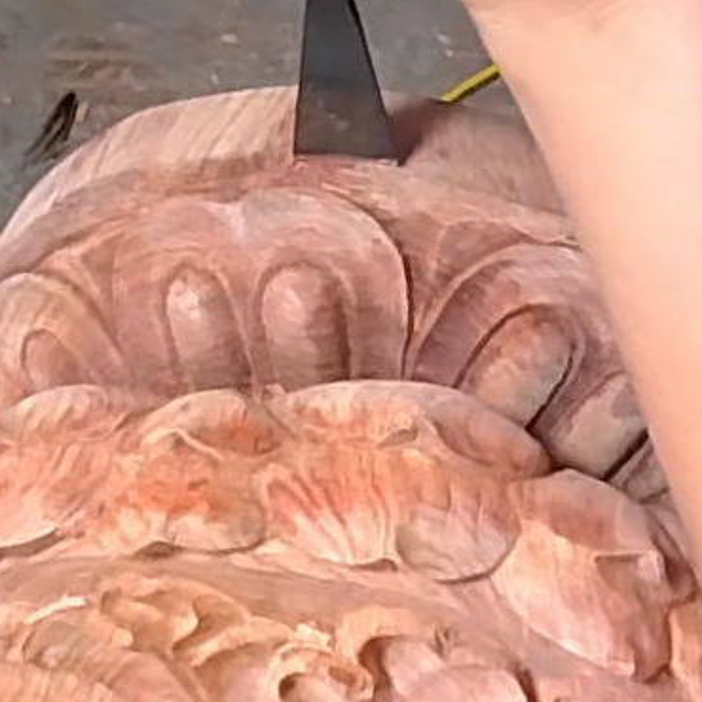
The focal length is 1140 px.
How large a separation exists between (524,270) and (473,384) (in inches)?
1.16

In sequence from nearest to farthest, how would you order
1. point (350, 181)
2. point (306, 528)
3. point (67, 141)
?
point (306, 528)
point (350, 181)
point (67, 141)

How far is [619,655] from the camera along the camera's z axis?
0.724ft

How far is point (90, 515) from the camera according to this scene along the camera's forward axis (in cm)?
23.4

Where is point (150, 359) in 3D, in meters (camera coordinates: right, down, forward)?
(-0.051, 0.002, 0.290)

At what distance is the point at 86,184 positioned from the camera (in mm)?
280

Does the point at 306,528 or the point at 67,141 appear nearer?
the point at 306,528

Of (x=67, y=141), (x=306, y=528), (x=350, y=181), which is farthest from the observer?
(x=67, y=141)

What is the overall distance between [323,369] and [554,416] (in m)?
0.06

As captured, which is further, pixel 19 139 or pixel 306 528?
pixel 19 139

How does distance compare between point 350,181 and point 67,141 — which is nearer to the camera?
point 350,181

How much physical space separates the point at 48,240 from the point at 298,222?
0.240 ft

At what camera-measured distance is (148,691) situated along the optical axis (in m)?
0.26

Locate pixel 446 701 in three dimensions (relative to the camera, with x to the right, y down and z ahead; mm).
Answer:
(19, 72, 240)

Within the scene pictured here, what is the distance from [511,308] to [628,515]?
0.184 ft

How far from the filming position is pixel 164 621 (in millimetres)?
240

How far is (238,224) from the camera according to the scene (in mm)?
265

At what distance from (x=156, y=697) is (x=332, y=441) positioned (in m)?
0.08

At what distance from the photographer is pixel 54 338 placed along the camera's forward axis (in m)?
0.30

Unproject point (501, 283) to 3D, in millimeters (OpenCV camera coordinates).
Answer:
(35, -16, 266)

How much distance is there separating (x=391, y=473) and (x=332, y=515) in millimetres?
14

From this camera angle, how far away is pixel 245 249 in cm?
26.8

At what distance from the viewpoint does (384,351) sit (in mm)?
272
